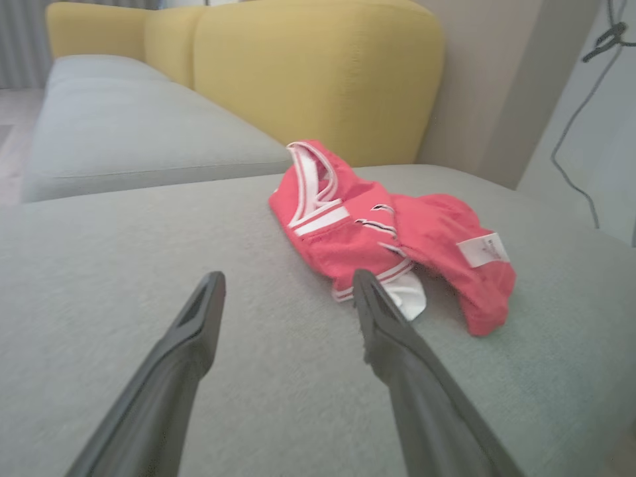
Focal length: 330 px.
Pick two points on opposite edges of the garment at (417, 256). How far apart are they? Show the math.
True span ≈ 26.0 cm
Opposite edges: (270, 197), (509, 294)
Span in the image = √((509 - 270)² + (294 - 197)²) = 258 px
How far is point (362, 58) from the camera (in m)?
0.649
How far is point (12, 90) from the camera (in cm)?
269.1
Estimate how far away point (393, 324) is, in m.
0.083
